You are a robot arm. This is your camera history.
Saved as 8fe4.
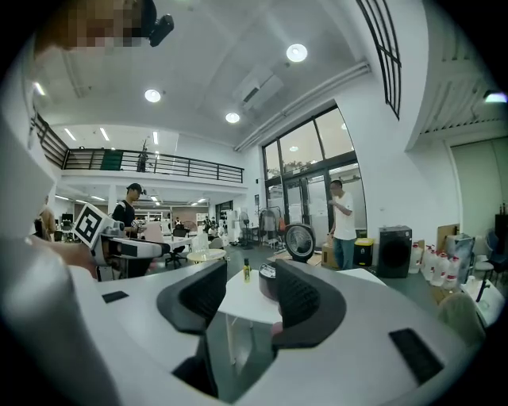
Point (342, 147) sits 2.72m from the camera.
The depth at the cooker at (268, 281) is 0.58m.
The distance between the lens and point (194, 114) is 3.74m.
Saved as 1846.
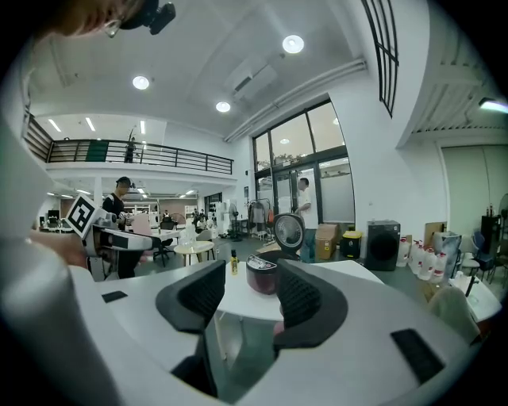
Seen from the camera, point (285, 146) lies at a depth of 3.98m.
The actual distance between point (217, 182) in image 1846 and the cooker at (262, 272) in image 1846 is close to 4.71m.
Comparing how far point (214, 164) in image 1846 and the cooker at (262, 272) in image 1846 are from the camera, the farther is point (214, 164) in image 1846.
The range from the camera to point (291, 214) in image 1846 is 0.78m.
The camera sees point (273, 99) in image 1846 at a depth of 3.51m.
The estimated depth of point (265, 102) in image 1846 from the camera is 3.77m.
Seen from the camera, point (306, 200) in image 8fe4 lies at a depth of 3.63m.
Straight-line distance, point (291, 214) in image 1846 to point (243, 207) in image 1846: 4.26m.
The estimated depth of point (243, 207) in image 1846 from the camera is 5.00m.
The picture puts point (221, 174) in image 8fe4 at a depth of 5.08m.
